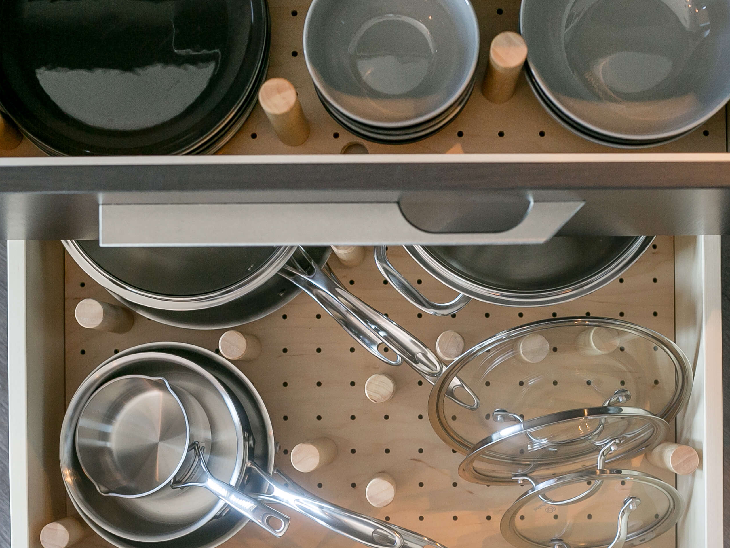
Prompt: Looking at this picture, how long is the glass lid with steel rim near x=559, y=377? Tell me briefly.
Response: Around 0.234 m long.

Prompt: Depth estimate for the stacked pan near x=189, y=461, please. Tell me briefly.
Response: That's 0.726 m.

